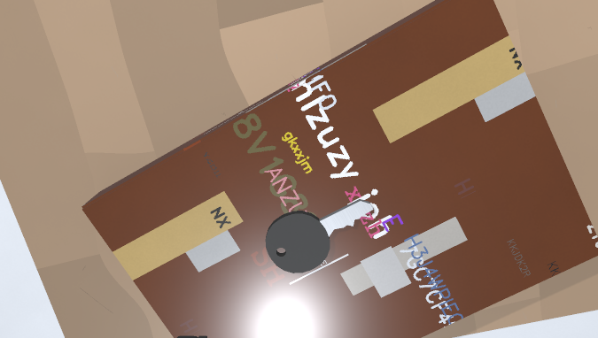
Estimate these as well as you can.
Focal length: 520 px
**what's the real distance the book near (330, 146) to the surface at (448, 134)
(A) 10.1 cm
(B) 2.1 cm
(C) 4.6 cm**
(C)

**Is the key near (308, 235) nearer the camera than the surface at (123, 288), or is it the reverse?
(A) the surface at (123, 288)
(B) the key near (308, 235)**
(B)

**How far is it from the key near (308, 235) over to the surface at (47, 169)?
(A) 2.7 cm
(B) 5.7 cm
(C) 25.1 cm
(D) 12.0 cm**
(D)

